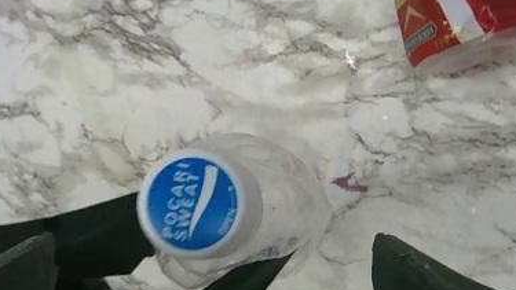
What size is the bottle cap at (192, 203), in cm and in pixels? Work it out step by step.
Real size ≈ 3.2 cm
Edges: (140, 195), (261, 215)
Apparent size = √((261 − 140)² + (215 − 195)²) = 123 px
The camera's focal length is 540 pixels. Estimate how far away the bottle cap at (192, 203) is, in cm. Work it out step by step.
Depth = focal length × real size ÷ apparent size = 540 × 3.2 ÷ 123 = 14.0 cm
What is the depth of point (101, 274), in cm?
24.3
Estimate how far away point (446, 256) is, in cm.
37.3
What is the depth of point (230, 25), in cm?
43.6
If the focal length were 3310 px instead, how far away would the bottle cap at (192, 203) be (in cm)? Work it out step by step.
Depth = focal length × real size ÷ apparent size = 3310 × 3.2 ÷ 123 = 86.1 cm
